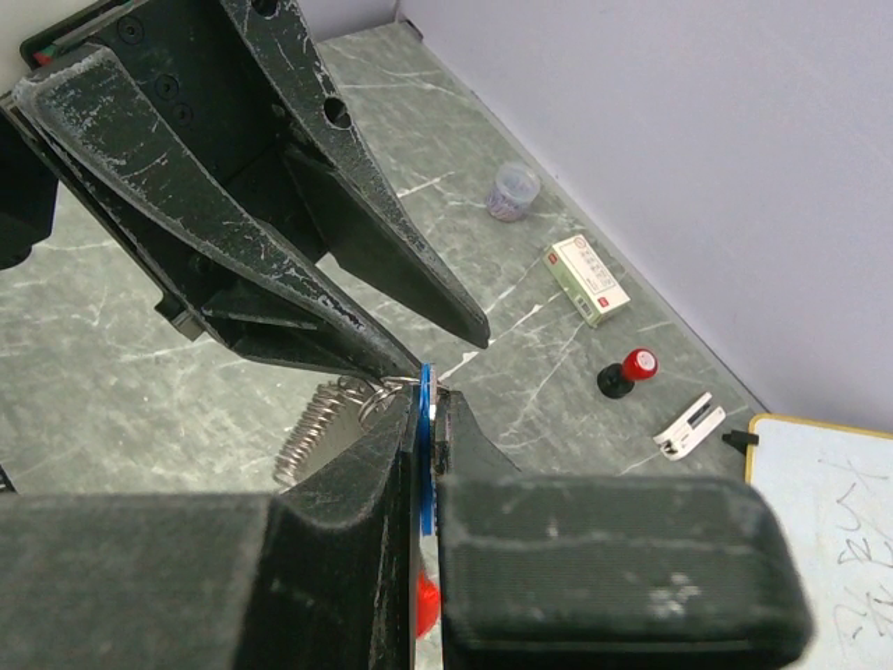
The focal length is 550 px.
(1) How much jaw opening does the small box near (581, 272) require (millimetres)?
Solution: 59
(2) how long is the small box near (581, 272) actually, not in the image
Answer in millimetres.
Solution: 111
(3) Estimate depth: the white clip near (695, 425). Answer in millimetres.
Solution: 656
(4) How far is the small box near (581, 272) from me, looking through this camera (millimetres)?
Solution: 695
